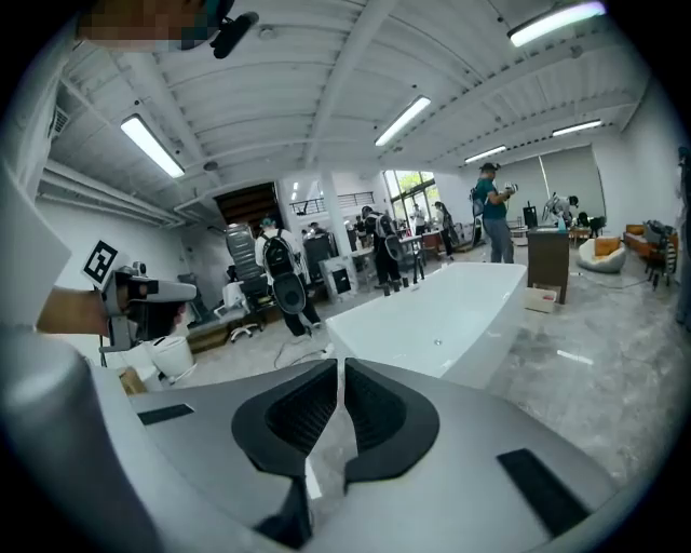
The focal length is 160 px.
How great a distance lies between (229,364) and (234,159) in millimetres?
3098

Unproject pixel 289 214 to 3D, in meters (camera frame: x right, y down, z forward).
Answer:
(-1.119, -1.358, 3.266)

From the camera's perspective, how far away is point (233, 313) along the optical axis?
234.9 cm

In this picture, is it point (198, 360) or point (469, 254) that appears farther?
point (469, 254)

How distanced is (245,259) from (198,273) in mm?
2127

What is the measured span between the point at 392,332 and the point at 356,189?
4.119m

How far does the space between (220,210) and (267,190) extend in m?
1.124

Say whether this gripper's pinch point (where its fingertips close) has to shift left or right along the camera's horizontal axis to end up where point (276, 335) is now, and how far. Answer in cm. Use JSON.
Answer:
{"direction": "left", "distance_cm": 96.8}

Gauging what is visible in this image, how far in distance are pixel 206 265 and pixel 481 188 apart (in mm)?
5933

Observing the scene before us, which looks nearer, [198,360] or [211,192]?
[198,360]

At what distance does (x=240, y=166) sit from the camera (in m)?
2.301

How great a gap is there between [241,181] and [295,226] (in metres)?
1.380

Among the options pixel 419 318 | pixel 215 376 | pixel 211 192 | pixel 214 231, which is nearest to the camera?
pixel 419 318

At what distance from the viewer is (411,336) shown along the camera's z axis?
3.646 feet

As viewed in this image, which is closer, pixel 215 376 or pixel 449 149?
pixel 215 376

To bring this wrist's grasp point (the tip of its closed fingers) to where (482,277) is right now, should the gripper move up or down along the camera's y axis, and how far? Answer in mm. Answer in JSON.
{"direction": "up", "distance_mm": 62}

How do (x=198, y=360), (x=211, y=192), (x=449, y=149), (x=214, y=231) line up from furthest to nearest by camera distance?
(x=214, y=231)
(x=449, y=149)
(x=211, y=192)
(x=198, y=360)

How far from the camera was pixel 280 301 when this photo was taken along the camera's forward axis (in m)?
1.831

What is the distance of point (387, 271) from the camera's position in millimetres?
2987

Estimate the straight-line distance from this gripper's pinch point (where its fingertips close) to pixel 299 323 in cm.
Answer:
214.4

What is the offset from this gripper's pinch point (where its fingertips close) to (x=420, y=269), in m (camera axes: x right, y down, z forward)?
(0.667, -0.127, 1.203)

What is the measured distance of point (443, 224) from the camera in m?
3.771

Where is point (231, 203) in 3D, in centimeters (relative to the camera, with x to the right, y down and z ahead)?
(-239.2, -161.1, 296.2)

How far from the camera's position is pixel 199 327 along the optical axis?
2490 millimetres

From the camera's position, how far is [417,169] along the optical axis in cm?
377.9

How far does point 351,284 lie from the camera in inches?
118.57

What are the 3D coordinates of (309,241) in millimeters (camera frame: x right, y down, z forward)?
(-703, -779, 3378)
